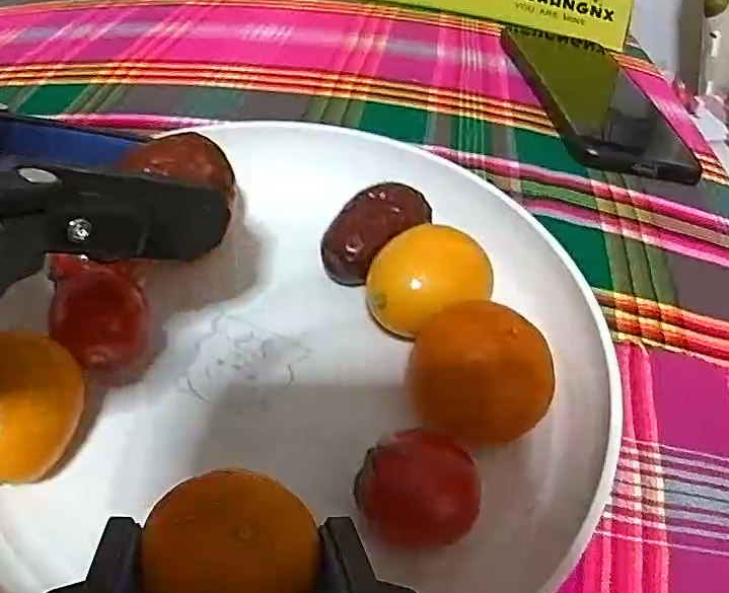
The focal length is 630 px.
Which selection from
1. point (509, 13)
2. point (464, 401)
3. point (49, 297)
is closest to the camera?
point (464, 401)

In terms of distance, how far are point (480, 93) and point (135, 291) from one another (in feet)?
0.76

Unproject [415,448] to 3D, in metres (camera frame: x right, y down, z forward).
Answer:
(0.011, 0.032, 0.131)

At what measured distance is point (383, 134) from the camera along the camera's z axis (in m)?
0.28

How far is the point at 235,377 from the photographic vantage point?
167 millimetres

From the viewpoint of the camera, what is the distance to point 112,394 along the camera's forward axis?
0.520 ft

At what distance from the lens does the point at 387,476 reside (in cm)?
12.8

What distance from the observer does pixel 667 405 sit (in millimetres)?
181

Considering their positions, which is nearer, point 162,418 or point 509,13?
point 162,418

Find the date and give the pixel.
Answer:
[179, 162]

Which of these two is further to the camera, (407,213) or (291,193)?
(291,193)

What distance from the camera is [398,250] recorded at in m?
0.17

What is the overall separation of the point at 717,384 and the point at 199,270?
17.9 cm

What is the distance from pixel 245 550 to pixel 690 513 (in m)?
0.13

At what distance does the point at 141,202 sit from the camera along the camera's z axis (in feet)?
0.38

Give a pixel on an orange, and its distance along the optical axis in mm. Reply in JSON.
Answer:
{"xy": [230, 561], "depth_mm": 96}

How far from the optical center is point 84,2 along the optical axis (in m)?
0.43

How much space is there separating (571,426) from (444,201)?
8.7 centimetres

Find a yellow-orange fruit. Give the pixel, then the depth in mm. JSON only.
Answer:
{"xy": [428, 279], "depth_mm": 164}

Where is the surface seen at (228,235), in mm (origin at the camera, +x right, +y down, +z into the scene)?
(-45, -21, 206)
